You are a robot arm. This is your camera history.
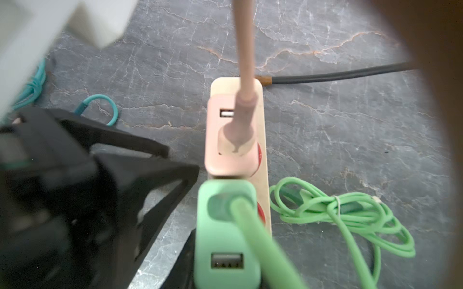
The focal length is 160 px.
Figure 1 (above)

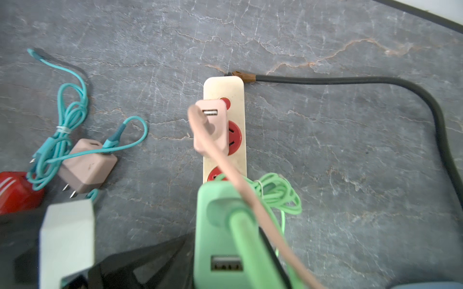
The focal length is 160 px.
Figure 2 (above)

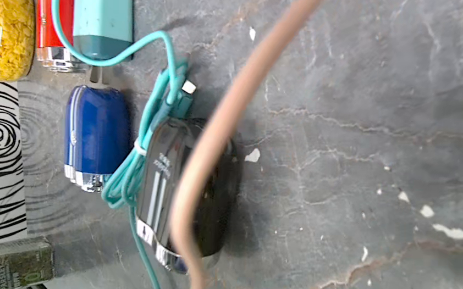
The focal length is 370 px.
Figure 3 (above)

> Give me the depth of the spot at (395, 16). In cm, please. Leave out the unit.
12.1
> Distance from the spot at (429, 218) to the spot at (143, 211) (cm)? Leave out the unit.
14.1
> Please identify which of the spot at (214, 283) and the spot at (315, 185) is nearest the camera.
spot at (315, 185)
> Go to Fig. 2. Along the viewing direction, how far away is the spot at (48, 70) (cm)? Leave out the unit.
23.5
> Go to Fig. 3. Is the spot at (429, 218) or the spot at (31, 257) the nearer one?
spot at (429, 218)
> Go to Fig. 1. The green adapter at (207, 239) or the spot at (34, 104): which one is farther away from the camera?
spot at (34, 104)
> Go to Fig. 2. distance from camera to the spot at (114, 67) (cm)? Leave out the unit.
22.9
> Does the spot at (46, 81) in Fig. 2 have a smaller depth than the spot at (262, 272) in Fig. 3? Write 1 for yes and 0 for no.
0
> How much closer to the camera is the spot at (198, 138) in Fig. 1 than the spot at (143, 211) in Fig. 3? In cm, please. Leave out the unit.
4.1
